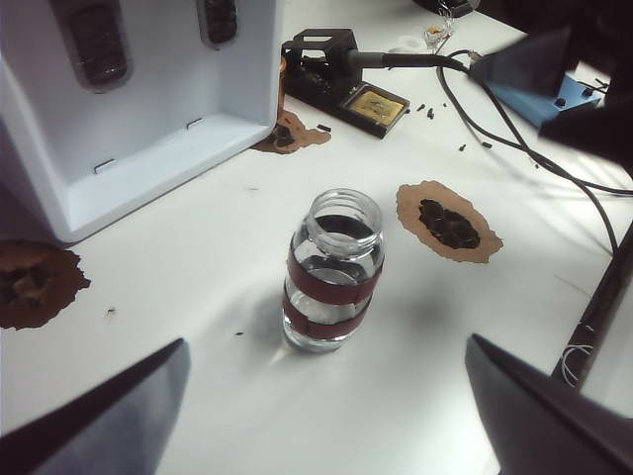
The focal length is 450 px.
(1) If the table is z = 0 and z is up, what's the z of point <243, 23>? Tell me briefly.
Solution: Measured up from the table, point <243, 23> is at 120 mm.
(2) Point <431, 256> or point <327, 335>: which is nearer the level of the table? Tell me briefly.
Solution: The one that's lower is point <431, 256>.
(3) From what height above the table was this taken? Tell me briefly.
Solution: The camera is 318 mm above the table.
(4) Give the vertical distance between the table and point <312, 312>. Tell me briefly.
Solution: Measured up from the table, point <312, 312> is at 65 mm.
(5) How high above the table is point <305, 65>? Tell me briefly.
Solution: Point <305, 65> is 20 mm above the table.
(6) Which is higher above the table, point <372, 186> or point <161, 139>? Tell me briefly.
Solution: Of point <372, 186> and point <161, 139>, point <161, 139> is higher.
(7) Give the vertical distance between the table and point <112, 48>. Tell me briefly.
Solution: Point <112, 48> is 144 mm above the table.
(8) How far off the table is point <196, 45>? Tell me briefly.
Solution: Point <196, 45> is 103 mm above the table.
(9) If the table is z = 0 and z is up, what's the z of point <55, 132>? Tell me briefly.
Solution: Point <55, 132> is 76 mm above the table.
